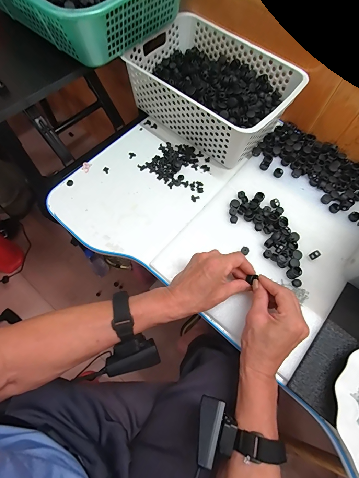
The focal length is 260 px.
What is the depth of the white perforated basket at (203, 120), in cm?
53.1
